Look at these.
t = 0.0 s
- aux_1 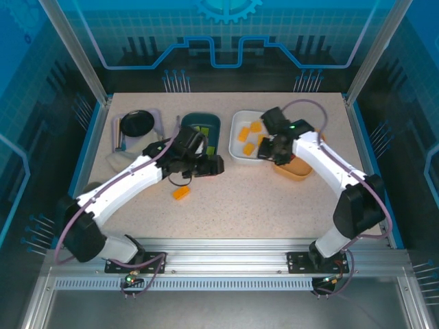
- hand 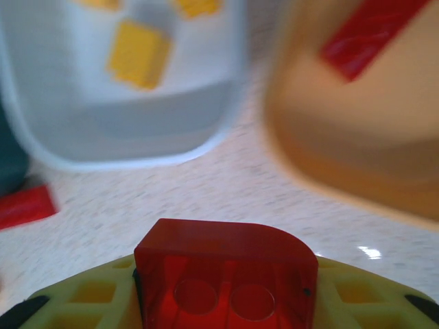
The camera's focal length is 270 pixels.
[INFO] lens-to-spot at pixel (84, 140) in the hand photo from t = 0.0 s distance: 231 millimeters
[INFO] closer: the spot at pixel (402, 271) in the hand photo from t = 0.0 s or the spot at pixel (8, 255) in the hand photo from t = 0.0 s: the spot at pixel (402, 271) in the hand photo from t = 0.0 s
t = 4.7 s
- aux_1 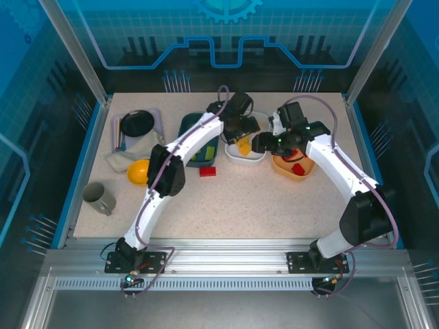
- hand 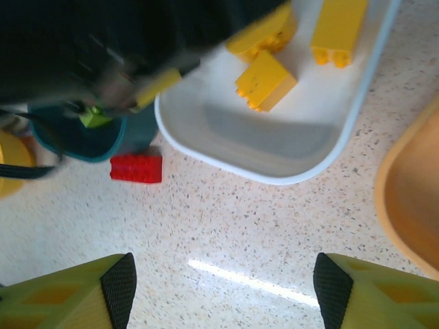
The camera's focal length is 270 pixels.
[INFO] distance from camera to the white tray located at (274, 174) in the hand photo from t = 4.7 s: 196 millimeters
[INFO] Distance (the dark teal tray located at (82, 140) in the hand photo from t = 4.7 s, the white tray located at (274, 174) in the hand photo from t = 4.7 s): 275 millimeters
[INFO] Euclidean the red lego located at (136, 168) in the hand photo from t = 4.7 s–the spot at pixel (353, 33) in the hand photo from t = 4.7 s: 247 millimeters
